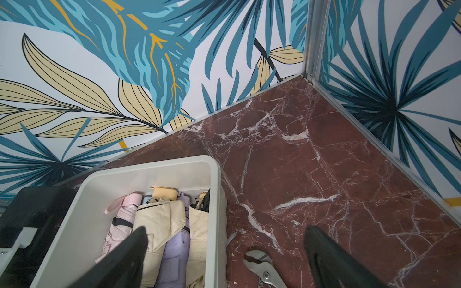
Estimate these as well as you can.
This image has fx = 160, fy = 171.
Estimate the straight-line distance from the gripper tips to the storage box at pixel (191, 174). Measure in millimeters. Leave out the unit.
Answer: 234
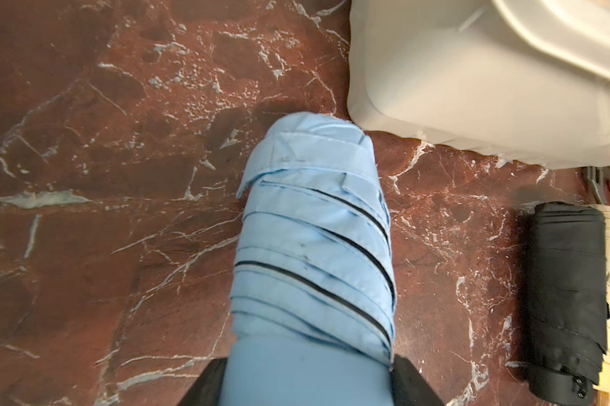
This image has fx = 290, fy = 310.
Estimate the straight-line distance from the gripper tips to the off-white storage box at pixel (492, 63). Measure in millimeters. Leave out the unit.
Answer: 132
